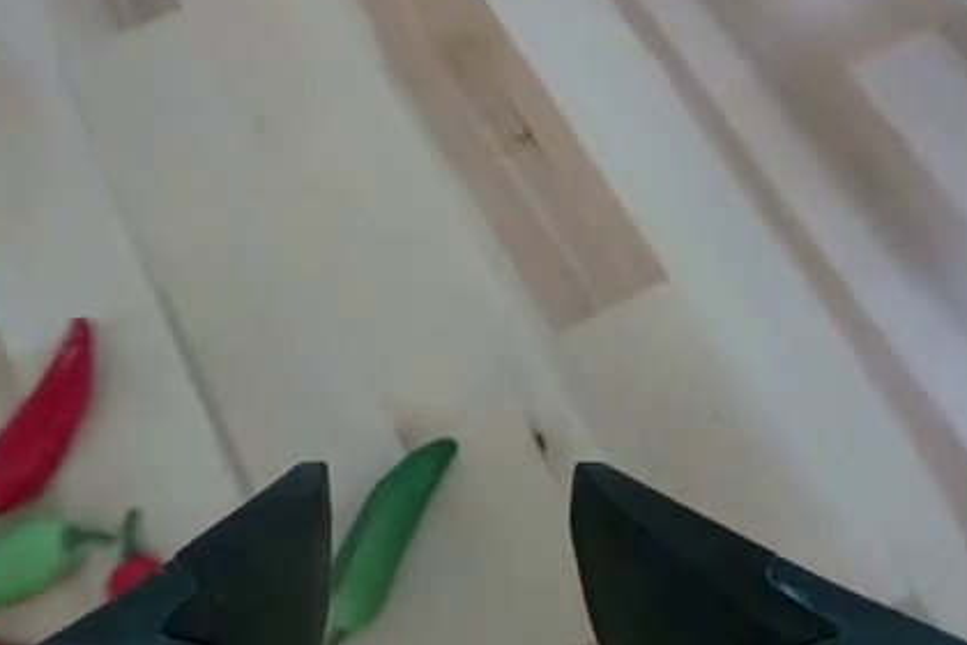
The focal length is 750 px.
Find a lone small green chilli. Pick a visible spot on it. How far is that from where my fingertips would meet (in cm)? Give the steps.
Where the fingertips would meet: at (452, 502), depth ≈ 11.0 cm
Lone small green chilli: at (385, 540), depth ≈ 18.1 cm
Forward = object depth − fingertip depth = 18.1 − 11.0 = 7.1 cm
Right of the fingertips ≈ -0.9 cm
Down from the fingertips ≈ 2.2 cm
Distance = √(forward² + right² + down²) = √(7.1² + (-0.9)² + 2.2²) = 7.5 cm
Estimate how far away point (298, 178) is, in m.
0.226
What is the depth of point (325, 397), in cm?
20.5
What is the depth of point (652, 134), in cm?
22.7
